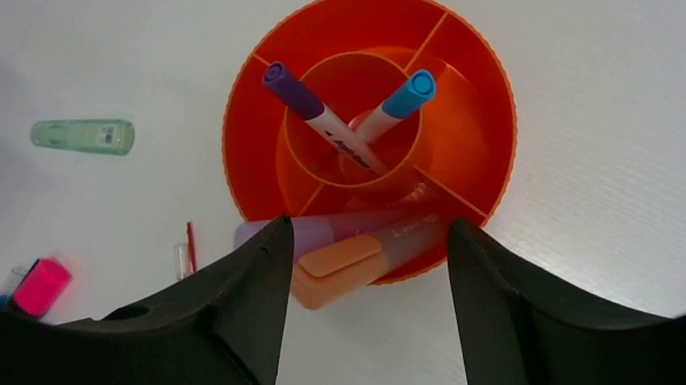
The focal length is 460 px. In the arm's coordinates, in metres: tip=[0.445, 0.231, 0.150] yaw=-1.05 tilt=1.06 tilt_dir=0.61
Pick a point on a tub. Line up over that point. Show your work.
Tub: pixel (500, 126)
Going straight down, the gripper lands at: (398, 235)
Offset right in the picture: about 0.054 m
Offset up in the picture: about 0.058 m
Picture right, in the arm's axes = (cos(yaw), sin(yaw)) = (cos(-1.05), sin(-1.05)) = (0.498, -0.867)
Picture up, in the arm's axes = (-sin(yaw), cos(yaw)) = (0.867, 0.498)
Move = offset right * picture right + offset up * picture up = 0.054 * (0.498, -0.867) + 0.058 * (0.867, 0.498) = (0.077, -0.018) m
Goal = tip + move = (0.445, 0.231) + (0.077, -0.018) = (0.522, 0.213) m
Distance to move = sqrt(0.077^2 + (-0.018)^2) = 0.079 m
Already lined up (within 0.02 m)? 0.079 >= 0.02, so no
